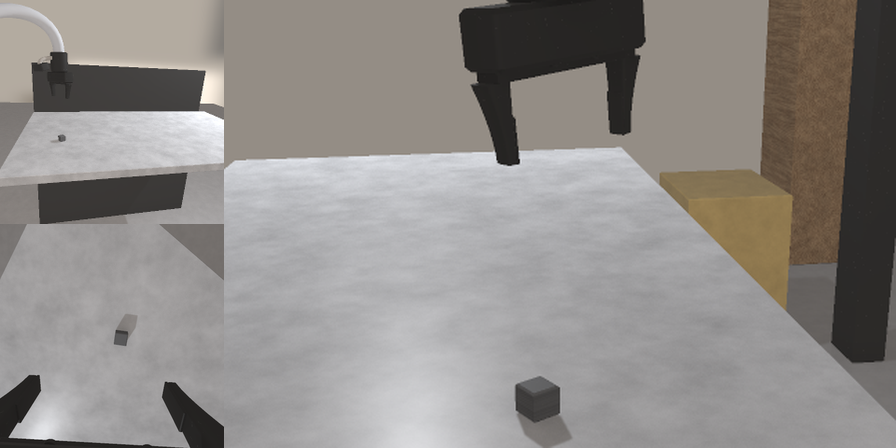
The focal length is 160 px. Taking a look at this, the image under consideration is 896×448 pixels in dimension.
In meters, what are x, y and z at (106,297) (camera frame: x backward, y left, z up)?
(-0.279, 0.010, 0.068)

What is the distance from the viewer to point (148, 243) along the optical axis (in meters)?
0.253

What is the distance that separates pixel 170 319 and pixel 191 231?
106.5 cm

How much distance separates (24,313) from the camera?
0.293 m

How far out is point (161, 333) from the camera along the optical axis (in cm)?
29.2

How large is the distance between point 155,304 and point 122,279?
0.236 feet

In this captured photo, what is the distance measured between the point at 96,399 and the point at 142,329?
182 millimetres

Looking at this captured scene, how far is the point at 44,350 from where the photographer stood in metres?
0.312

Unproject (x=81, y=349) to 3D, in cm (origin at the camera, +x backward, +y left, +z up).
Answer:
(-30.8, 6.1, -2.8)

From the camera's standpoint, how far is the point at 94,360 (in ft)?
1.029

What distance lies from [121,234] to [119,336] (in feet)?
0.540

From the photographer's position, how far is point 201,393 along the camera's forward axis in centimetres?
32.2

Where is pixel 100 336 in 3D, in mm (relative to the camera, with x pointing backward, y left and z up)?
(-299, 23, -1)

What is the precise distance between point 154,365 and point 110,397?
0.115 m

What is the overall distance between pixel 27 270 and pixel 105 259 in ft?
0.459

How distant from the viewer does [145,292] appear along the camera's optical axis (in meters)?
0.274

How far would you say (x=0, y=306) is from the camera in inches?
11.46

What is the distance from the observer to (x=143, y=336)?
295mm
